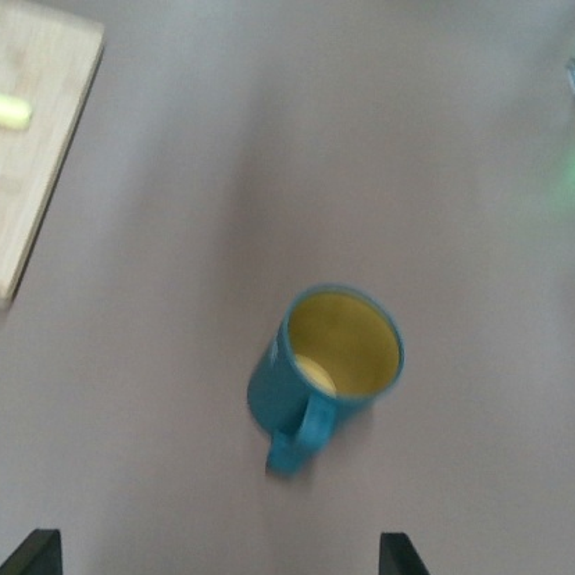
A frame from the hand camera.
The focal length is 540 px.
- Tell me the sideways offset of the handle located at x=9, y=111 relative to the end effector. [inches]
- 8 inches left
- Tell me the sideways offset of the cup relative to the end effector. [inches]
- 3 inches right
- Would moving the gripper 8 inches in its pointing direction leave it still before the handle located at x=9, y=111? (yes/no)
- yes
- Along the approach vector, what's the offset from the TCP to the cup (inches)?
- 10 inches
- wrist camera: gripper needs up or down to point at the cup?
- up
- For pointing straight at the handle located at x=9, y=111, is the needed shift up or down in the camera frame?
- up
